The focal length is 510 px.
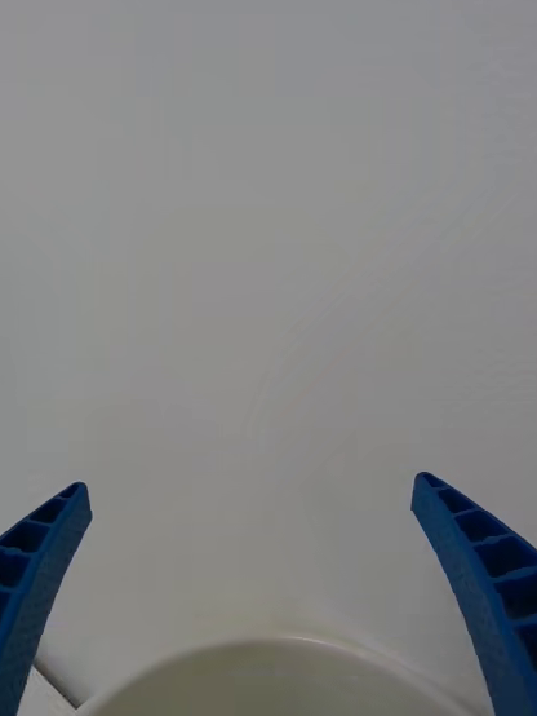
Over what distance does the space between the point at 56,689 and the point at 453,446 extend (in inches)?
19.11

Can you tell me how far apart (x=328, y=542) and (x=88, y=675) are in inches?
12.82

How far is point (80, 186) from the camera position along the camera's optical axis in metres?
0.315

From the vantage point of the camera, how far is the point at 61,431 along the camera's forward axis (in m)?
0.394

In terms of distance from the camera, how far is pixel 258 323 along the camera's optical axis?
25.6 cm

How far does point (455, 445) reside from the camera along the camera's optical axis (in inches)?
8.25

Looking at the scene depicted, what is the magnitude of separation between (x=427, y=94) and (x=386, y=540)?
7.48 inches

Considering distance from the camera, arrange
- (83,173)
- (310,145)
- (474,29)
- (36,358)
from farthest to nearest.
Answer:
(36,358) → (83,173) → (310,145) → (474,29)

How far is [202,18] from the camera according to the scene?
23.6 centimetres

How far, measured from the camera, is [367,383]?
0.749 feet

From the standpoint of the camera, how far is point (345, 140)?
21.0 centimetres

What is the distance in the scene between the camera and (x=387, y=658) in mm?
247

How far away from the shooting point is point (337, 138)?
0.212 meters

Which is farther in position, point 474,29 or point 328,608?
point 328,608

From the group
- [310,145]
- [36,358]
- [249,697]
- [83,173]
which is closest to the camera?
[310,145]

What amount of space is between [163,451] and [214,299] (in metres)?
0.112

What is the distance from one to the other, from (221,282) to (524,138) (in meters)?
0.148

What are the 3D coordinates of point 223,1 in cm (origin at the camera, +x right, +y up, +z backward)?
(-2.0, 16.4, -22.8)

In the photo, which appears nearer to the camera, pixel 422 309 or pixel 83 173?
pixel 422 309

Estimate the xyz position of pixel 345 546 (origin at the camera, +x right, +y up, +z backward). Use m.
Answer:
(0.038, -0.093, -0.253)

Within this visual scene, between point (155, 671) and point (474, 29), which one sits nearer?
point (474, 29)

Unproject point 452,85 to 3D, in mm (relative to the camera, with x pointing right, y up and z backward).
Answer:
(67, 99, -184)

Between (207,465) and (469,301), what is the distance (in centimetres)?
17.6
